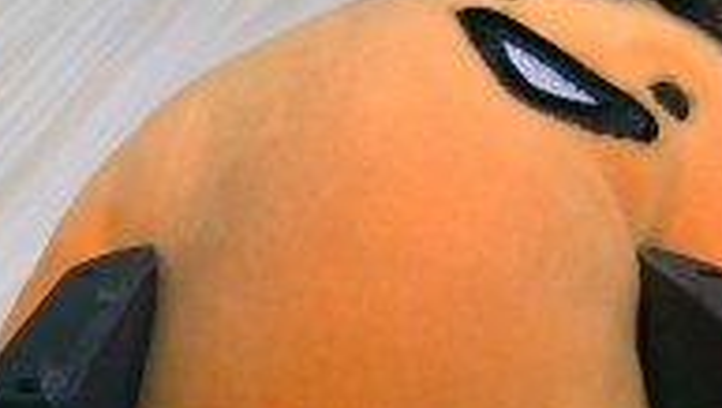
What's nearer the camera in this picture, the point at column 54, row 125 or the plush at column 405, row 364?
the plush at column 405, row 364

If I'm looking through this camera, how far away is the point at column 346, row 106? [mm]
about 96 mm

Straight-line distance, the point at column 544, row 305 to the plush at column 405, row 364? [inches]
about 0.7 in

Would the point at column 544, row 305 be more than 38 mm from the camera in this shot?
yes

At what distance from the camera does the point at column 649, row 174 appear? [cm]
about 10.3 cm

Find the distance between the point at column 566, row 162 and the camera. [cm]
about 9.7 cm

